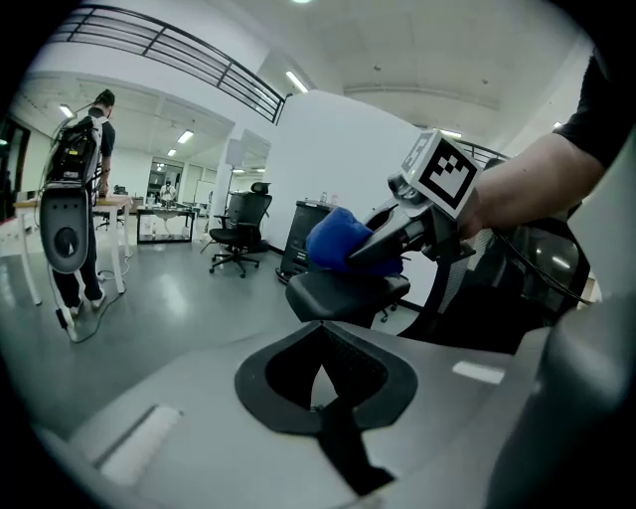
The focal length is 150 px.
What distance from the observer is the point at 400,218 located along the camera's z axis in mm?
162

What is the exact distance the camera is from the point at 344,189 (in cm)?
223.0

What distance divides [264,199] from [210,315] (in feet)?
5.043

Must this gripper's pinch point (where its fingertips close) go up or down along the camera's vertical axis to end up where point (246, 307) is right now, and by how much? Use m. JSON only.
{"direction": "down", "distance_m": 0.464}

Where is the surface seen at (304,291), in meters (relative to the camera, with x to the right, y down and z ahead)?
(-0.015, 0.042, 0.149)

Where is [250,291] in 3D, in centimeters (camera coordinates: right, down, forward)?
(-73.0, 44.2, 148.5)

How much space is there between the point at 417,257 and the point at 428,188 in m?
2.128

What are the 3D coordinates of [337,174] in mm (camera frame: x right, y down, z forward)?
(287, -1228, 2267)

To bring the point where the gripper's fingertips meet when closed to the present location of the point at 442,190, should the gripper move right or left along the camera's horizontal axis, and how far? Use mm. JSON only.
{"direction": "right", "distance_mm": 106}

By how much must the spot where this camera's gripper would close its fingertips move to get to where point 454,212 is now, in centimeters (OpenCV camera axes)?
(12.1, -9.0, 0.3)

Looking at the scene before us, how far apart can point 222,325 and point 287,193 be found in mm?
2461

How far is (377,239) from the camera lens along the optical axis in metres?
0.172

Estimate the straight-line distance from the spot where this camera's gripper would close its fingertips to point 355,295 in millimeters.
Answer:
59

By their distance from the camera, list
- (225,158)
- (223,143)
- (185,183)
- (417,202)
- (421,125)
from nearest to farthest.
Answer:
(417,202) < (421,125) < (225,158) < (223,143) < (185,183)

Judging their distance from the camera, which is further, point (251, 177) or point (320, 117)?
point (251, 177)

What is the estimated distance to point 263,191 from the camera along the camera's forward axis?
75.84 inches

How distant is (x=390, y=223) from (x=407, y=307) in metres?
2.265

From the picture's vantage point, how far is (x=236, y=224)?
2164 millimetres

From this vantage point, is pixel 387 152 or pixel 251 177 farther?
pixel 251 177

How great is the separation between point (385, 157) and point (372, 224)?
2324 millimetres

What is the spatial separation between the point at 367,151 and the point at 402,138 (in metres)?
0.581

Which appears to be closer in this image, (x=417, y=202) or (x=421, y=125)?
(x=417, y=202)

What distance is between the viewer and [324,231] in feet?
0.625

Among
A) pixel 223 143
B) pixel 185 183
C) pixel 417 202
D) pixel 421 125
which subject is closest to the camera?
pixel 417 202

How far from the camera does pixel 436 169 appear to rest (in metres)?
0.108

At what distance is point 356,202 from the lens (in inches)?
85.02

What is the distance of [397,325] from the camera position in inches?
57.44
